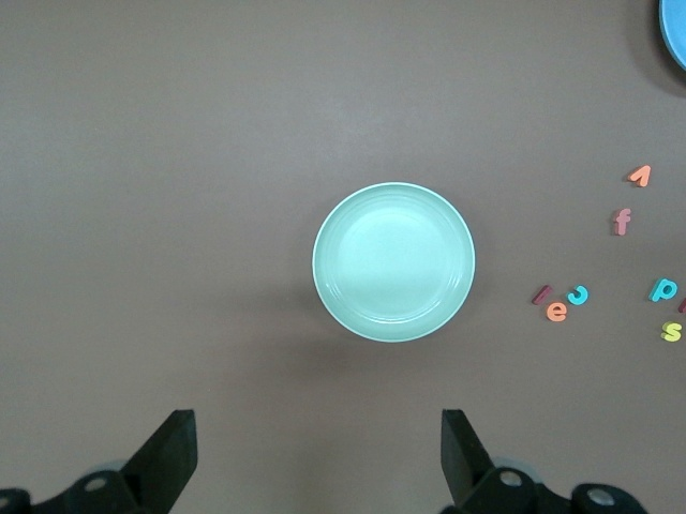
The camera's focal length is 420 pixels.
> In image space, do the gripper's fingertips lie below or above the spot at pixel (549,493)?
In the picture, the gripper's fingertips are above the spot at pixel (549,493).
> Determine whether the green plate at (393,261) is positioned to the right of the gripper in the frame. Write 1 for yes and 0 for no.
1
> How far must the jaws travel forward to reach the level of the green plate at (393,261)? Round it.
Close to 0.36 m.
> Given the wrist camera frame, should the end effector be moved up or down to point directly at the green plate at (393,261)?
Camera frame says up.
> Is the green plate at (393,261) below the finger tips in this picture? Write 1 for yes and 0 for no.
0.
